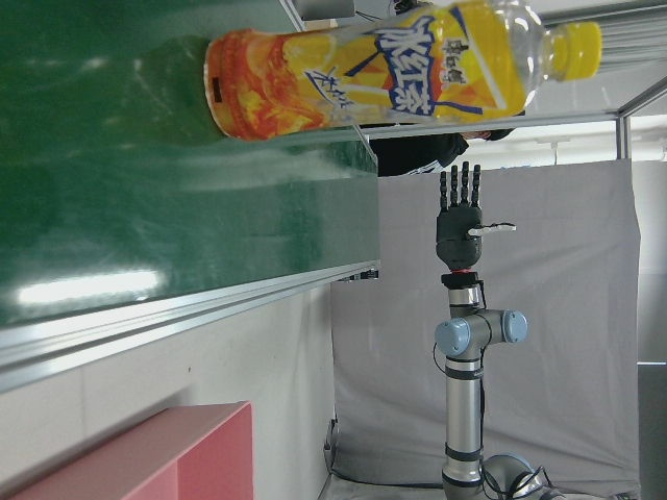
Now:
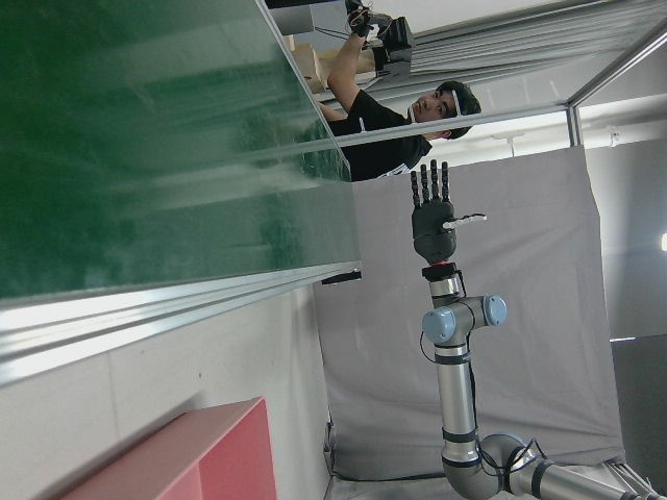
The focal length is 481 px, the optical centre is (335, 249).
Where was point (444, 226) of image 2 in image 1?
[470, 233]
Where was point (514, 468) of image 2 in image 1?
[517, 495]
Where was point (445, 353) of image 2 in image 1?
[456, 367]
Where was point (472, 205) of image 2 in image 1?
[503, 213]
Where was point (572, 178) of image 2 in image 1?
[615, 193]
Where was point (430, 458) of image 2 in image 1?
[433, 468]
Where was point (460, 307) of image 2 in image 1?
[477, 320]
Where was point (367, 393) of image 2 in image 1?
[374, 394]
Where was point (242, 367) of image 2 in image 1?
[239, 361]
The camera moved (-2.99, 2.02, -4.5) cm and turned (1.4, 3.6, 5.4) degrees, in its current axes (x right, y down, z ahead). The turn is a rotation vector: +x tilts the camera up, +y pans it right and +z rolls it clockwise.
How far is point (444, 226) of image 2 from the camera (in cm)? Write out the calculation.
In image 1: (470, 233)
Lens distortion: small
Corrected for the turn = (470, 233) rotated by (-1.4, -3.6, -5.4) degrees = (436, 234)
Disparity in x = 436 - 444 = -8 px, too small to triangulate
Estimated depth: about 123.5 cm
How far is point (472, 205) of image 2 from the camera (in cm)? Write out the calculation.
In image 1: (503, 213)
Lens distortion: small
Corrected for the turn = (503, 213) rotated by (-1.4, -3.6, -5.4) degrees = (466, 211)
Disparity in x = 466 - 472 = -6 px, too small to triangulate
Estimated depth: about 158.6 cm
